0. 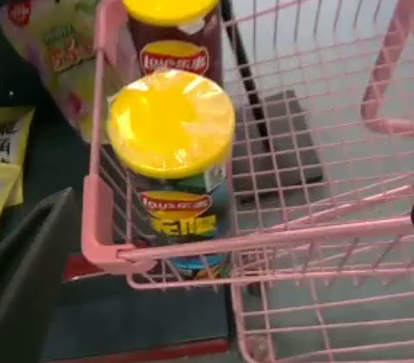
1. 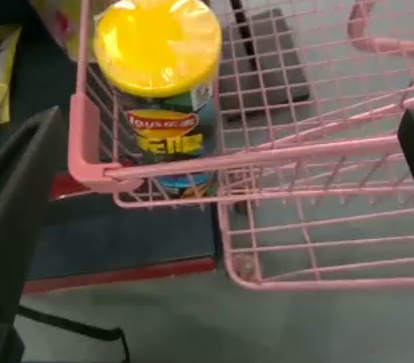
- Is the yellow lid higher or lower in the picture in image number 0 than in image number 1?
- lower
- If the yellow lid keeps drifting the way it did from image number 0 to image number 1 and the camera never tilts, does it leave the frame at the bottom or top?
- top
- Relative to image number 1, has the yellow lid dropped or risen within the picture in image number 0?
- dropped
